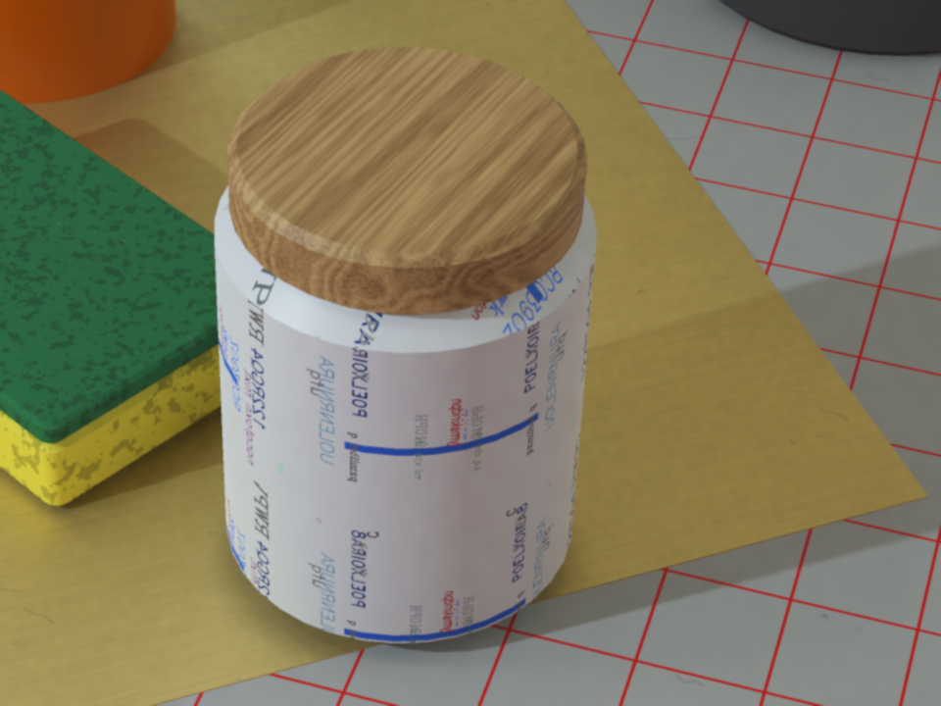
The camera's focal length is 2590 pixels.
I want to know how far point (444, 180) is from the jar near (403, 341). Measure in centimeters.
3.2 cm
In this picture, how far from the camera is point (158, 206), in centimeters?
61.0 cm
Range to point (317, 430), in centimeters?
50.1 cm
